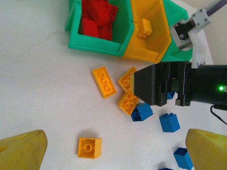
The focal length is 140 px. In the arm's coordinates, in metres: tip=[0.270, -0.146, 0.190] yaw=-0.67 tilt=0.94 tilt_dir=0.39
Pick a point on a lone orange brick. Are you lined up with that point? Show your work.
Lone orange brick: at (89, 147)
Going straight down, the gripper lands at: (58, 134)
Gap right in the picture: about 0.050 m
Gap up in the picture: about -0.021 m
Picture right, in the arm's axes = (cos(yaw), sin(yaw)) = (cos(-0.67), sin(-0.67)) = (0.784, -0.621)
Picture up, in the arm's axes = (-sin(yaw), cos(yaw)) = (0.621, 0.784)
Move = gap right * picture right + gap up * picture up = 0.050 * (0.784, -0.621) + (-0.021) * (0.621, 0.784) = (0.026, -0.048) m
New position = tip + move = (0.270, -0.146) + (0.026, -0.048) = (0.296, -0.194) m
Length of the move = sqrt(0.026^2 + (-0.048)^2) = 0.055 m
Lined up (within 0.02 m)? 0.055 >= 0.02, so no
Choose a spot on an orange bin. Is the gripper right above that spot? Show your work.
Orange bin: at (156, 53)
Going straight down, the gripper lands at: (58, 134)
Gap right in the picture: about 0.205 m
Gap up in the picture: about 0.192 m
Picture right, in the arm's axes = (cos(yaw), sin(yaw)) = (cos(-0.67), sin(-0.67)) = (0.784, -0.621)
Picture up, in the arm's axes = (-sin(yaw), cos(yaw)) = (0.621, 0.784)
Move = gap right * picture right + gap up * picture up = 0.205 * (0.784, -0.621) + 0.192 * (0.621, 0.784) = (0.280, 0.023) m
New position = tip + move = (0.270, -0.146) + (0.280, 0.023) = (0.550, -0.123) m
Length of the move = sqrt(0.280^2 + 0.023^2) = 0.281 m
Lined up (within 0.02 m)? 0.281 >= 0.02, so no
